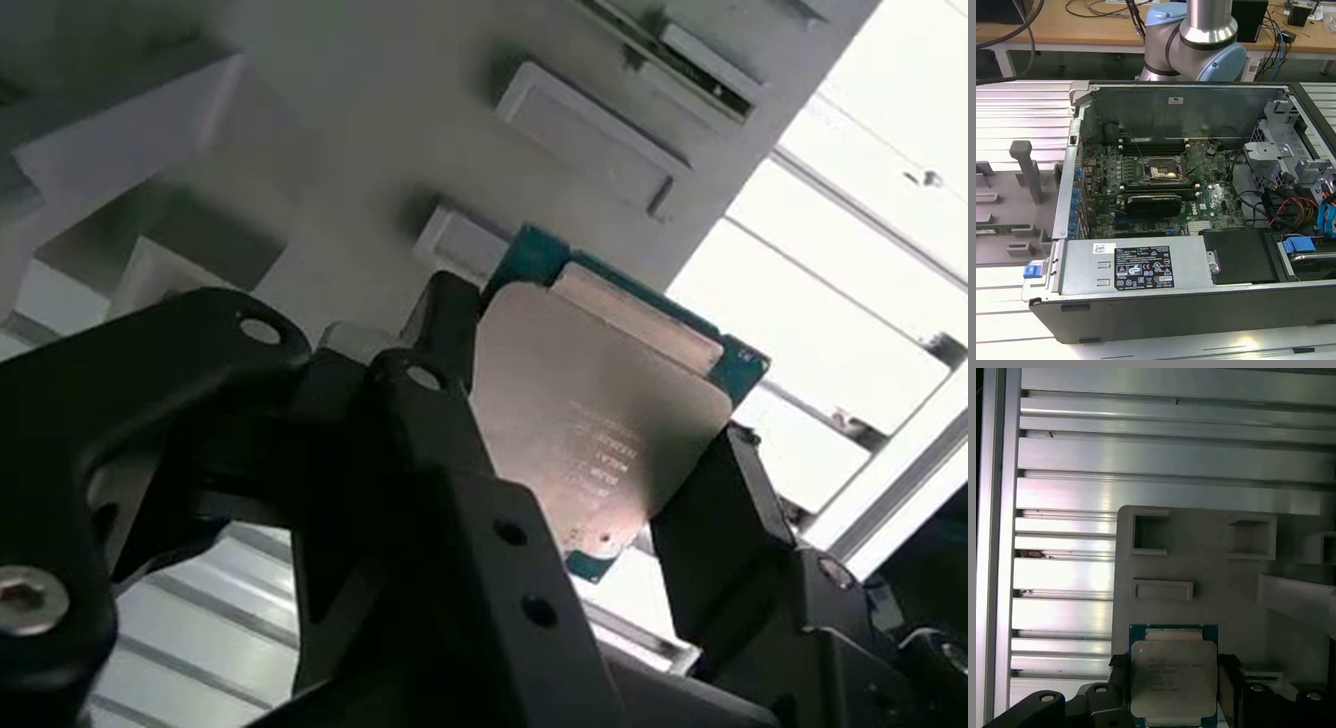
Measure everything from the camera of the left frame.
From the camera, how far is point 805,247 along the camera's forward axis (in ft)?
0.926

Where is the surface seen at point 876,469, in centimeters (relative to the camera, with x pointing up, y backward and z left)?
(-3.8, -31.4, -14.1)

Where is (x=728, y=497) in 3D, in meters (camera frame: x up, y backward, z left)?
(-0.020, -0.134, -0.037)

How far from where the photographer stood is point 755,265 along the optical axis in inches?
11.23

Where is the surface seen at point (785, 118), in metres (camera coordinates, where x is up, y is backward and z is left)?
(0.070, -0.258, -0.086)

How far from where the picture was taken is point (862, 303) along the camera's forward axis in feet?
0.950

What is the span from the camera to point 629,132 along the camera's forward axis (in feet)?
0.837

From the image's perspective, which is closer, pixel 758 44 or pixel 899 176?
pixel 758 44

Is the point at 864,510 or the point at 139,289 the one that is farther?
the point at 864,510

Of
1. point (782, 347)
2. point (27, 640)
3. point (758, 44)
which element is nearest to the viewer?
point (27, 640)

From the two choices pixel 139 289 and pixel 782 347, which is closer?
pixel 139 289

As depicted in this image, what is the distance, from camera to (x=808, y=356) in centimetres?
29.8

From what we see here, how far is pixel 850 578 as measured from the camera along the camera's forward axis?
117 mm

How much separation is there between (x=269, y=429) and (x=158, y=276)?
0.171m

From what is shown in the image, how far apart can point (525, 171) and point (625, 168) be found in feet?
0.099

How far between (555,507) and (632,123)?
151 mm

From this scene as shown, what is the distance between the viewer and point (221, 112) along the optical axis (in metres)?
0.269

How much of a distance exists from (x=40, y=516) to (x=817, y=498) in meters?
0.299

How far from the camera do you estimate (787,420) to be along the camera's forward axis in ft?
1.013

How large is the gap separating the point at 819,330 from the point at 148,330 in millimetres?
246

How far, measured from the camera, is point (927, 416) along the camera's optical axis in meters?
0.303

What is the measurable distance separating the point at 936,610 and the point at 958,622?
1.73 inches

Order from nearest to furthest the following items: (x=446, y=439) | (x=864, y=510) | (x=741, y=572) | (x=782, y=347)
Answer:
(x=446, y=439) < (x=741, y=572) < (x=782, y=347) < (x=864, y=510)
